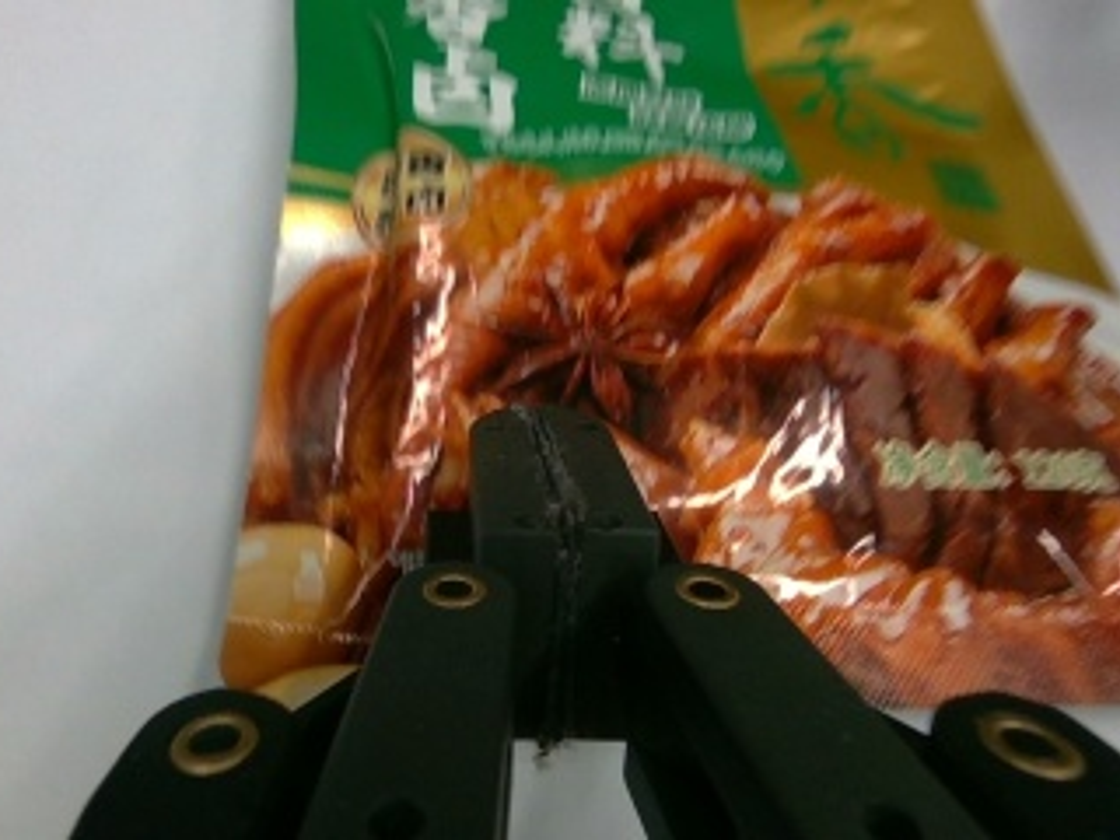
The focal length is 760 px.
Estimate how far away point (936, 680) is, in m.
0.109
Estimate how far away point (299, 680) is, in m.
0.108
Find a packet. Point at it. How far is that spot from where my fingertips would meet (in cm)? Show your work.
Where the fingertips would meet: pixel (534, 463), depth: about 11.2 cm
Packet: pixel (670, 215), depth: about 14.1 cm
Ahead = object depth - fingertip depth = 14.1 - 11.2 = 2.9 cm
Right of the fingertips: about 2.8 cm
Down from the fingertips: about -4.5 cm
Total distance = sqrt(ahead^2 + right^2 + down^2) = sqrt(2.9^2 + 2.8^2 + (-4.5)^2) = 6.0 cm
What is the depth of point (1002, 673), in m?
0.109
